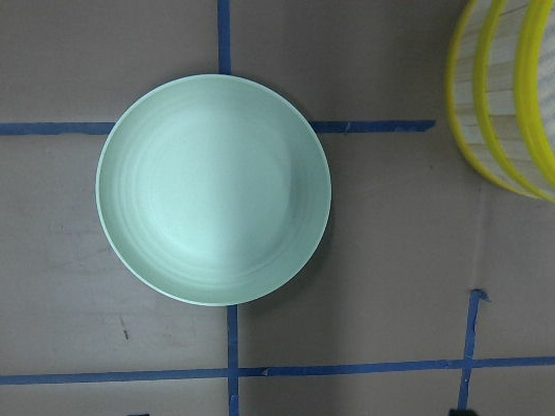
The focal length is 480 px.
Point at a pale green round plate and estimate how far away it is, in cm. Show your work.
Pixel: (212, 178)
Endpoints: (96, 189), (330, 189)
Size in the image = 330 - 96 = 234 px
True size ≈ 19.9 cm
Distance from the camera = focal length * true size / size in the image = 480 * 19.9 / 234 = 40.8 cm
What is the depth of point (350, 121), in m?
0.431
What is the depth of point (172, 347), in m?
0.479
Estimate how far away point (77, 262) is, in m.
0.450
